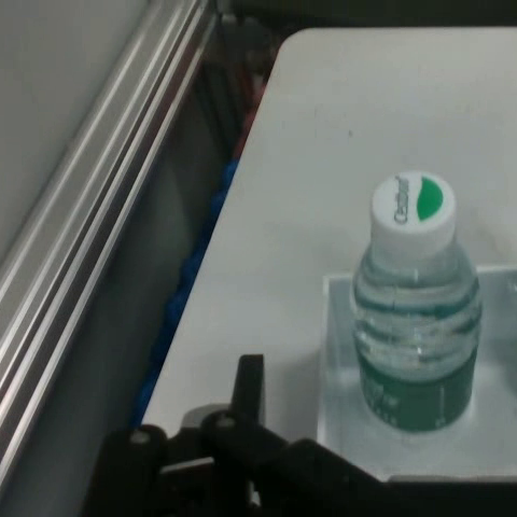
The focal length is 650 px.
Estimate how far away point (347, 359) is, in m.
0.415
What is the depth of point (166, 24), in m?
0.770
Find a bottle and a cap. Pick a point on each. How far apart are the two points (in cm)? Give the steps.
Bottle: at (416, 285), depth ≈ 27.9 cm
Cap: at (413, 204), depth ≈ 26.5 cm
Offset across the image ≈ 3.4 cm
Depth offset = 27.9 - 26.5 = 1.4 cm
Straight-line distance = √(offset across the image² + depth offset²) = √(3.4² + 1.4²) = 3.7 cm
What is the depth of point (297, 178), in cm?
52.9
